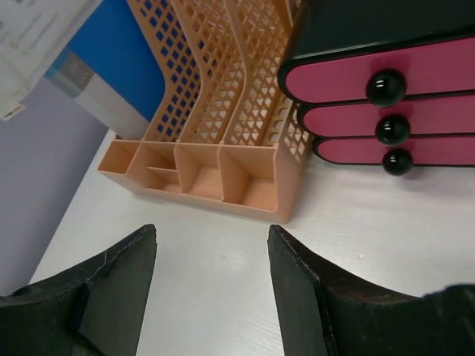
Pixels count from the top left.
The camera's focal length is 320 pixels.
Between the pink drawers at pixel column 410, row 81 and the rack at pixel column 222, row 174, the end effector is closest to the pink drawers.
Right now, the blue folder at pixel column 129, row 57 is 43.5 cm from the gripper tips.
